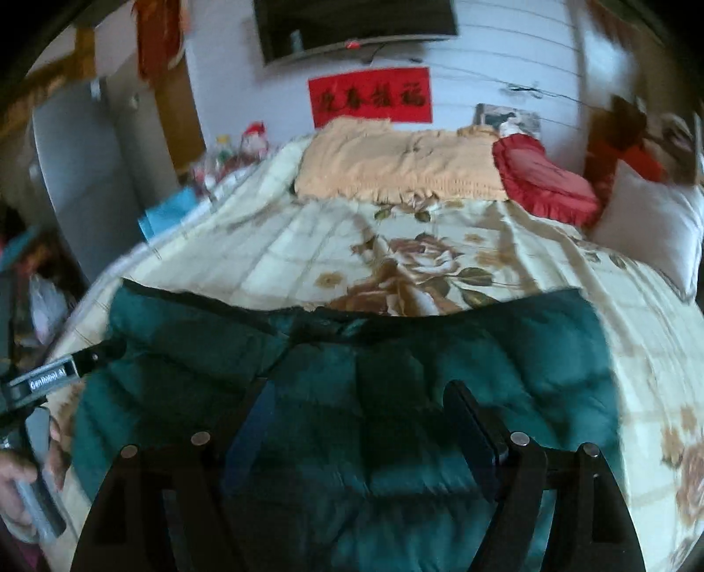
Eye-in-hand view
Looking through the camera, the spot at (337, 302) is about 34.8 cm away.
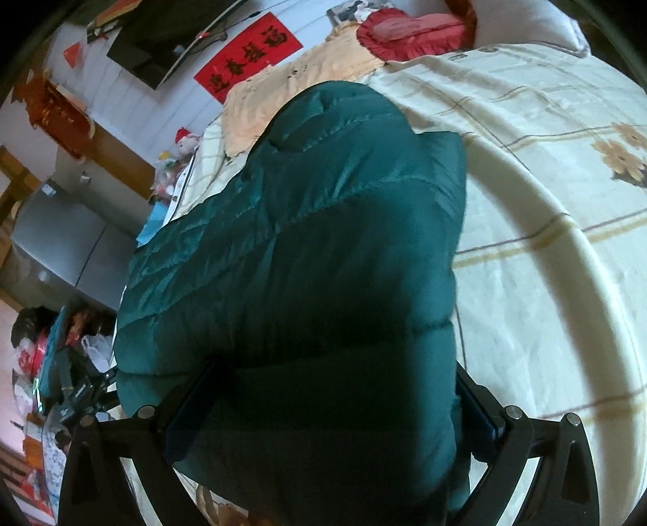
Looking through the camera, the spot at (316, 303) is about 7.7 cm away.
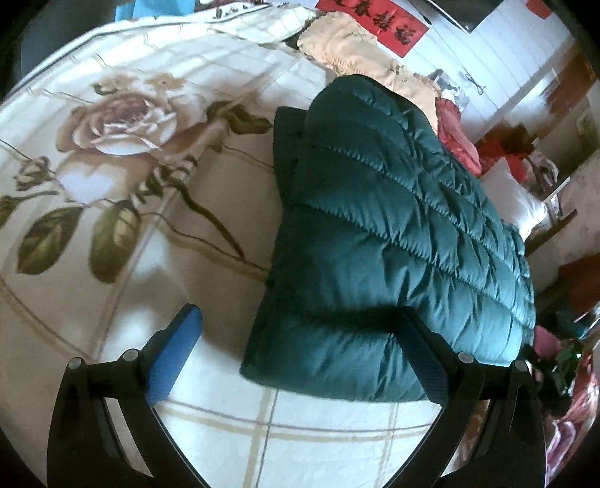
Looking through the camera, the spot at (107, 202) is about 11.9 cm away.
